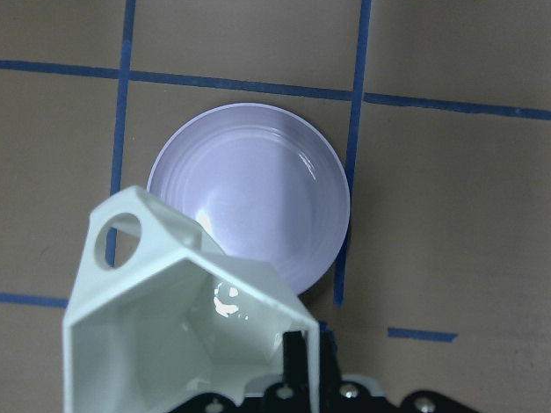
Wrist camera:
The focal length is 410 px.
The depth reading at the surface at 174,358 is 205 mm.
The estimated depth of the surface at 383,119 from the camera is 414 mm.
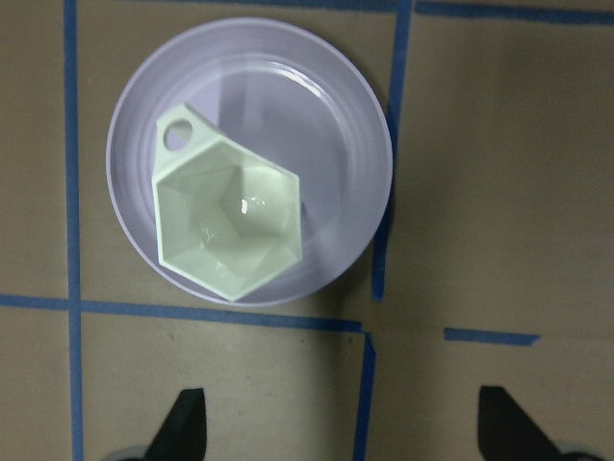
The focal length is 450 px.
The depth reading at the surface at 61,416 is 375 mm.
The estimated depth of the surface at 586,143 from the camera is 318 mm.
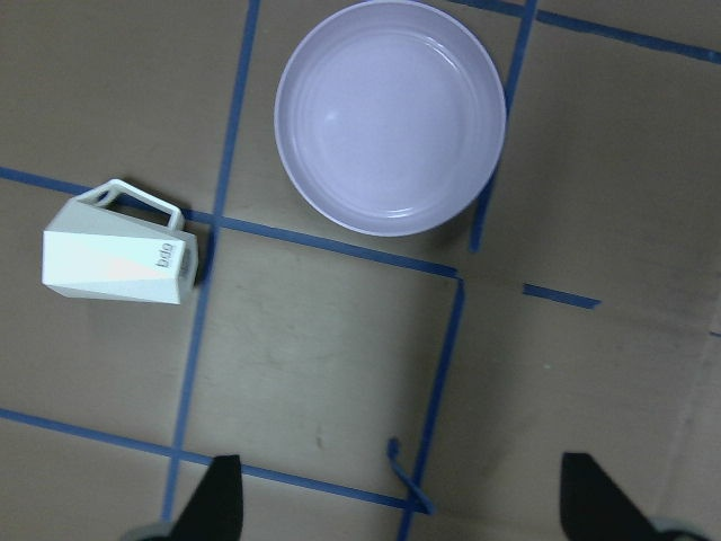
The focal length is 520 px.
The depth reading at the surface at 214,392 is 515 mm.
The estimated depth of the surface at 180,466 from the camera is 526 mm.
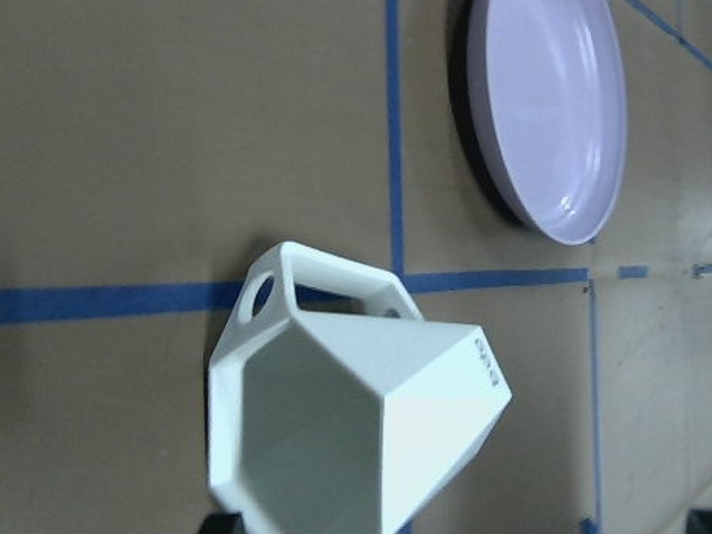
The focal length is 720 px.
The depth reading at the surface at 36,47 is 218 mm.
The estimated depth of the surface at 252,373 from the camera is 249 mm.
